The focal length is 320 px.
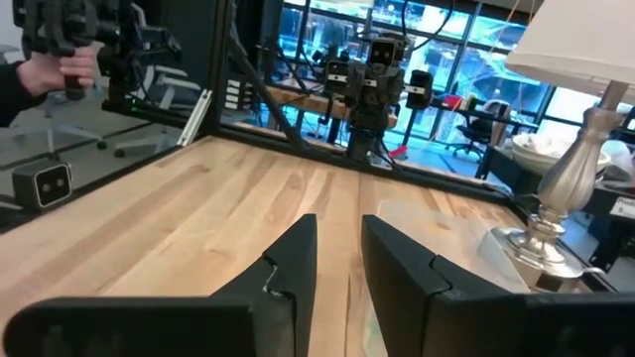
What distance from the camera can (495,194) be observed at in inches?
29.46

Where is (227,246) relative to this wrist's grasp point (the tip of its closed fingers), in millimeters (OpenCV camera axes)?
(-117, 65, 281)

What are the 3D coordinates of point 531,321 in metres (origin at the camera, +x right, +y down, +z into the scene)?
(0.024, 0.016, 0.036)

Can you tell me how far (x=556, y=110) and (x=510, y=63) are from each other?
5.204 m

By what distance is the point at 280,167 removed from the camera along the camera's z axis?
678 mm

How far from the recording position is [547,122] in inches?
178.19

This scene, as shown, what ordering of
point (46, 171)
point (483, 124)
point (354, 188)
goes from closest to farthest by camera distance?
point (46, 171) → point (354, 188) → point (483, 124)

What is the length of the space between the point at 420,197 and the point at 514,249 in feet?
0.770

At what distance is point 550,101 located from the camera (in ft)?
14.686

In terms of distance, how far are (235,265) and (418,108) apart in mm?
398

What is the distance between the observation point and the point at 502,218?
2.172ft

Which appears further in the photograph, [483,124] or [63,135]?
[483,124]

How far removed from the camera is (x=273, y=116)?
751 mm

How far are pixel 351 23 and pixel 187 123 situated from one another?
402.4cm

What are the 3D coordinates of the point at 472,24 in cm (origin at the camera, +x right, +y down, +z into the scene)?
(213.1, -207.7, 434.5)

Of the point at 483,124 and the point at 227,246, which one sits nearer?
the point at 227,246

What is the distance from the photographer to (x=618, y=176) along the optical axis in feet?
3.995

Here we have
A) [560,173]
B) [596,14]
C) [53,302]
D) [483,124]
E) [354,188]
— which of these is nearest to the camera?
[53,302]

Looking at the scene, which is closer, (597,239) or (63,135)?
(597,239)

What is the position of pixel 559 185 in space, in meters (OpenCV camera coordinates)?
(0.332, 0.012, 0.436)

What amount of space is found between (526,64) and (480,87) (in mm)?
4774

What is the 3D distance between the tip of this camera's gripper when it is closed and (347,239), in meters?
0.365

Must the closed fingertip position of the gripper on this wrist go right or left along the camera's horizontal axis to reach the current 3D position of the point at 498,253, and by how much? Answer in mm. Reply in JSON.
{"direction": "right", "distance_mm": 260}

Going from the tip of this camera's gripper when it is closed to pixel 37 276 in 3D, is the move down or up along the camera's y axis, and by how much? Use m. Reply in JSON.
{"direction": "down", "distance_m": 0.071}

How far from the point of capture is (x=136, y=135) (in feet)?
9.377

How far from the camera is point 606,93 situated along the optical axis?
393mm

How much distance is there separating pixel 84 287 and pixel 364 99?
1.583ft
